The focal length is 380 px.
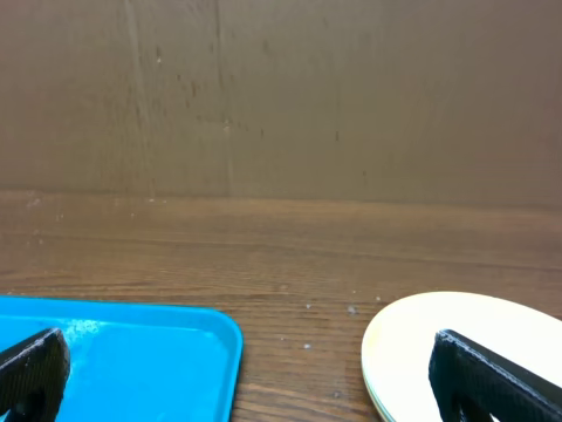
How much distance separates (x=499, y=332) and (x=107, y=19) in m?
0.634

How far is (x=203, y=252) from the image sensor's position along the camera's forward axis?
48.4 centimetres

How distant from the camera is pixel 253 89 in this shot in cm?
57.0

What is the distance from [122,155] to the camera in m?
0.641

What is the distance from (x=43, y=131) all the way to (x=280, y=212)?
1.475 feet

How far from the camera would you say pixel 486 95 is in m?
0.538

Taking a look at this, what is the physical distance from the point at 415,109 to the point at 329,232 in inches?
8.44

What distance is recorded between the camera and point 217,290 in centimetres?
41.3

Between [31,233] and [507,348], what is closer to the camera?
[507,348]

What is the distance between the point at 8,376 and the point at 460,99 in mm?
592

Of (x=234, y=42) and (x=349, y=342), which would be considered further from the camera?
(x=234, y=42)

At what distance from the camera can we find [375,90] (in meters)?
0.551

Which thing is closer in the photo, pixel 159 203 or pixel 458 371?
pixel 458 371

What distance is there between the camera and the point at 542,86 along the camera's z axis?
527 millimetres

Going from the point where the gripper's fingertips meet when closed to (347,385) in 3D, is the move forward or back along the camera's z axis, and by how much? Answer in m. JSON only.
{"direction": "forward", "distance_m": 0.211}

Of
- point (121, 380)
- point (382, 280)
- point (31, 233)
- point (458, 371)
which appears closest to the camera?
point (458, 371)

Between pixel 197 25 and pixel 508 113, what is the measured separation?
1.486 feet

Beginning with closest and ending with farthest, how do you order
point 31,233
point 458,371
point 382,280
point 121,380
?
point 458,371 → point 121,380 → point 382,280 → point 31,233

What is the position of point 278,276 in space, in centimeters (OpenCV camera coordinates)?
(-0.4, 7.5, 43.9)

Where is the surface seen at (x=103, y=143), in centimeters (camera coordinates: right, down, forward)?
(-31.0, -11.8, 63.6)

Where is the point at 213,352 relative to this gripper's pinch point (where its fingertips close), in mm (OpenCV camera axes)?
(-50, 89, 233)

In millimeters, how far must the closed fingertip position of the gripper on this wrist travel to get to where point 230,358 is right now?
244

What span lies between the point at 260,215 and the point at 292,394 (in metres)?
0.321

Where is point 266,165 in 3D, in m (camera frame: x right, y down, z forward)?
(-0.025, -0.073, 0.617)

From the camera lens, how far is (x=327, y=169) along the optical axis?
0.608 m

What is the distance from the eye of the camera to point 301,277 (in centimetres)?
43.7

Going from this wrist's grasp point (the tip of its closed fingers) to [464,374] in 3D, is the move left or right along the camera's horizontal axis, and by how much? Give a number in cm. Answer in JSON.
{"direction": "right", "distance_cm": 4.7}
